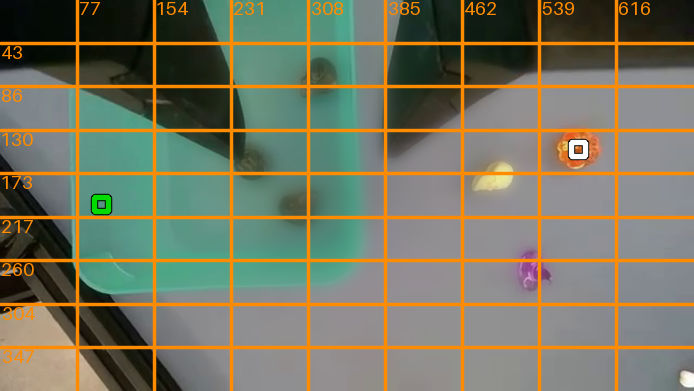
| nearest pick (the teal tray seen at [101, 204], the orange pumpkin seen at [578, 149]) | the teal tray |
